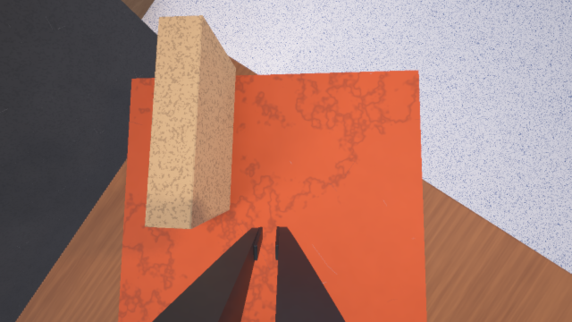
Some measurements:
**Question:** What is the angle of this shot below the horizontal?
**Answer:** About 84°.

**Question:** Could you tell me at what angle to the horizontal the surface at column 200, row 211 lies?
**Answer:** About 90°.

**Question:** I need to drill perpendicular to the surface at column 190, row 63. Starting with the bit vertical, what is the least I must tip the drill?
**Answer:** About 0°.

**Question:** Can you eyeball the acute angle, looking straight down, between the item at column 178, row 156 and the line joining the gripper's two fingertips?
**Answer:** About 87°.

